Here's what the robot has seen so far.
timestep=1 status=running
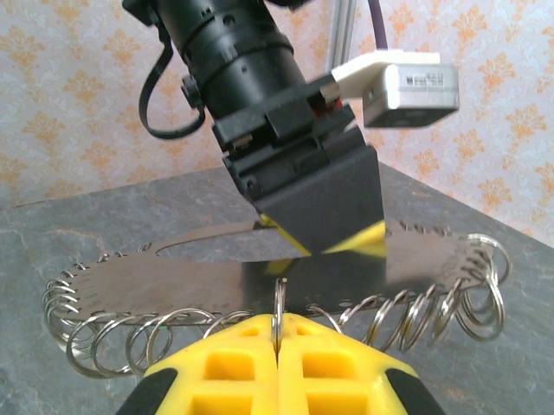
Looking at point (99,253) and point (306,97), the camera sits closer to point (306,97).
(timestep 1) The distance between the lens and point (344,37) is 77.3 centimeters.
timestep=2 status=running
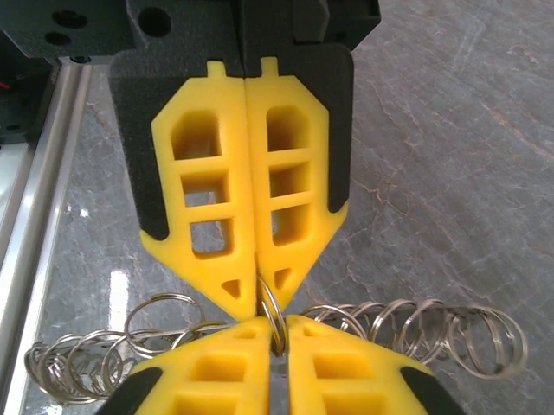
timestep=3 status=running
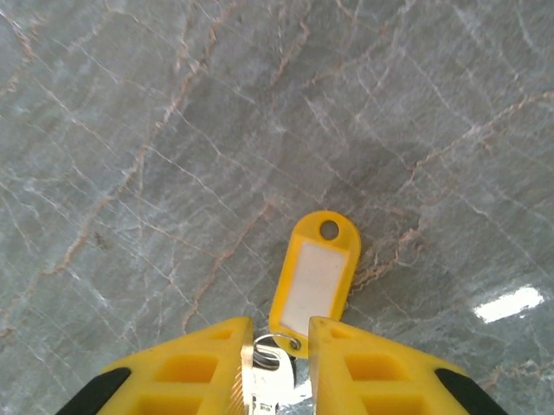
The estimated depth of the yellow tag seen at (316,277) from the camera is 10.7 centimeters.
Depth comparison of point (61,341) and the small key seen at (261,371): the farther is point (61,341).
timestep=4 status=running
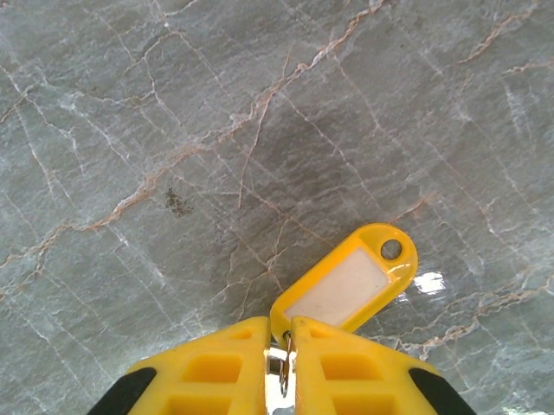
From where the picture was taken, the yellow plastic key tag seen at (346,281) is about 9.5 centimeters away.
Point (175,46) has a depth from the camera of 9.0 centimeters.
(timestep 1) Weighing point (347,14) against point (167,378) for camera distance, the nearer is point (167,378).
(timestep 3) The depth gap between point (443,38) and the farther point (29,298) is 4.8 centimeters.
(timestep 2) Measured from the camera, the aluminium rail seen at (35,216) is 25.4 centimeters away.
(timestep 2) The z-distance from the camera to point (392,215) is 26.0 centimeters.
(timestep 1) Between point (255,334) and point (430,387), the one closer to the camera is point (255,334).
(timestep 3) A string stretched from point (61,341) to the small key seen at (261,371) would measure 8.9 centimeters.
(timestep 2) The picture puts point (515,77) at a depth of 36.2 centimeters.
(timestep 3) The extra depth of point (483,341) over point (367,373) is 2.6 centimeters.
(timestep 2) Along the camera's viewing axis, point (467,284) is 22.9 centimeters out.
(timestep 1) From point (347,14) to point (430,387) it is 73.8 centimeters.
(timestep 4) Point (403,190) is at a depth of 9.3 centimeters.
